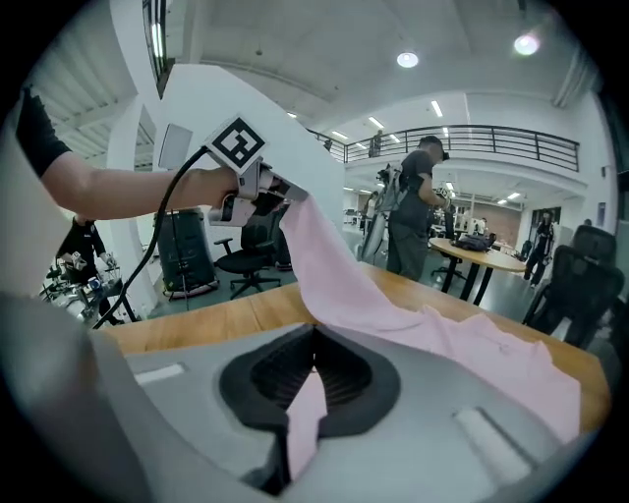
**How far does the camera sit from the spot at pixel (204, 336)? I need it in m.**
0.235

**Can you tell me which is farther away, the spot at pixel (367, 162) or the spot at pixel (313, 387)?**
spot at pixel (367, 162)

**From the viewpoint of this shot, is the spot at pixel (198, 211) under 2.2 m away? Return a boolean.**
true

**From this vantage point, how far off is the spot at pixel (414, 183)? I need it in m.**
0.871

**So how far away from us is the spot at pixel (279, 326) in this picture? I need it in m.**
0.287

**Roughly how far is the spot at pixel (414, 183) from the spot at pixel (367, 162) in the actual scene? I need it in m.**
5.005

